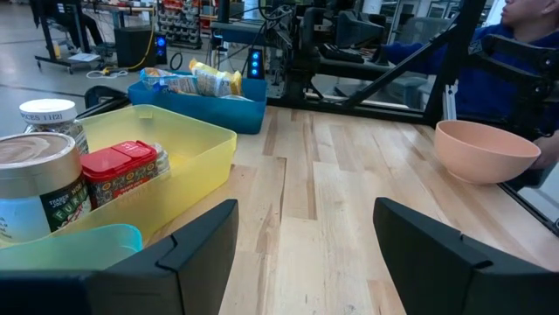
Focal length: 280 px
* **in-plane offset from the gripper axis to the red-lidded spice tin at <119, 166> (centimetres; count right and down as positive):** -15, 3
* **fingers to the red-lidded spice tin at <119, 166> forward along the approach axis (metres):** 0.13
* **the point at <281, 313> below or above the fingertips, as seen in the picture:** below
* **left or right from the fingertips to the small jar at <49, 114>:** left
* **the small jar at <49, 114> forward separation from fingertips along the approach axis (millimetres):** 177
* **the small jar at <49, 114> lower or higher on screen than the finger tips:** higher
